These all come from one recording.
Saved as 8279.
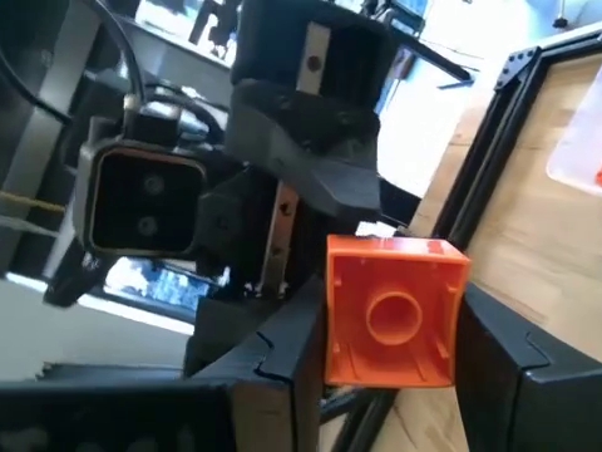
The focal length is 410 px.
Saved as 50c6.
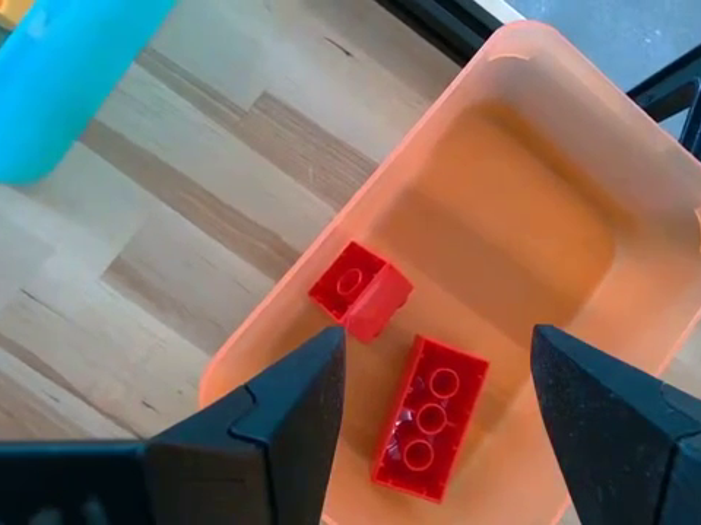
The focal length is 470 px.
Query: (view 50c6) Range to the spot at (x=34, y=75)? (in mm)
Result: 175 mm.
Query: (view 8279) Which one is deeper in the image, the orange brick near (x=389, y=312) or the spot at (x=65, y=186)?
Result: The spot at (x=65, y=186).
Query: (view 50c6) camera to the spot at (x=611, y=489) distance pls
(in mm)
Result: 70 mm.
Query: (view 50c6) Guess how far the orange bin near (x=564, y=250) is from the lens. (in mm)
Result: 231 mm.
